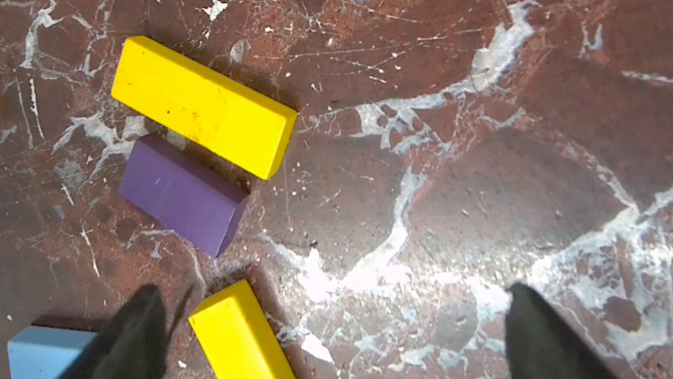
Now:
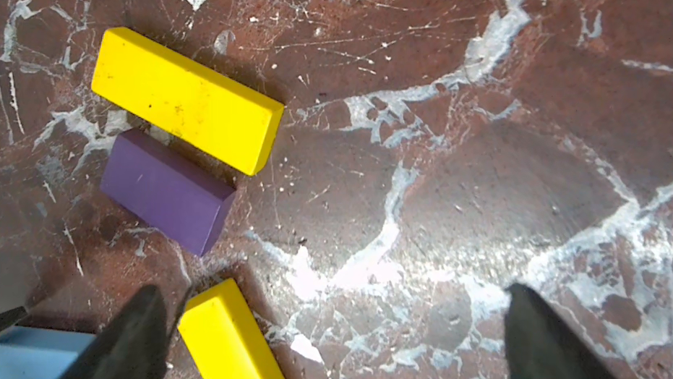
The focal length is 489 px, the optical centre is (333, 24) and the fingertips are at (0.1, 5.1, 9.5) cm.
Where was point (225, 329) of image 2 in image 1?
[239, 329]
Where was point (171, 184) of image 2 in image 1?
[187, 187]
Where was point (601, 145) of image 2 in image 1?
[601, 152]
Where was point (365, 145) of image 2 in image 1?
[375, 151]
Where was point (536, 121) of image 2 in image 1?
[540, 128]
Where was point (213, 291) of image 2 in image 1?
[227, 292]
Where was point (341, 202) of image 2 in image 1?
[352, 206]
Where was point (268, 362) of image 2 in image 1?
[280, 361]
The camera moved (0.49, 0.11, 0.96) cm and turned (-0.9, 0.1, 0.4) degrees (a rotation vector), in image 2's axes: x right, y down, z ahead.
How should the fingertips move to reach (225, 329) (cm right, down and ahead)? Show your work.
Same point in image 1: (239, 329)
Lens distortion: small, but non-square pixels can throw off triangulation
Depth ~ 22.3 cm
Right of the camera ~ -4.9 cm
Down from the camera ~ 13.0 cm
From the fingertips = (right, down, depth) - fingertips = (-4.9, 13.0, 22.3) - (0.1, 5.1, 9.5) = (-5.0, 7.9, 12.8) cm
Is that point where the fingertips would close? no
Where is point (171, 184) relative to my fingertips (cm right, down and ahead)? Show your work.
Same point in image 1: (187, 187)
Lens distortion: small
Corrected for the turn = (187, 187) rotated by (0.9, -0.1, -0.4) degrees = (188, 180)
Disparity in x = 188 - 171 = 17 px
Pixels from centre = 188 - 333 = -145 px
Depth = (focal length * move right - pixels from centre * move ahead) / disparity = (489 * 0.49 - (-145) * 0.96) / 17 = (239.61 - (-139.2)) / 17 = 378.81 / 17 = 22.3 cm
Right of the camera ~ -7.4 cm
Down from the camera ~ 6.8 cm
From the fingertips = (right, down, depth) - fingertips = (-7.4, 6.8, 22.3) - (0.1, 5.1, 9.5) = (-7.5, 1.7, 12.8) cm
Is that point where the fingertips would close? no
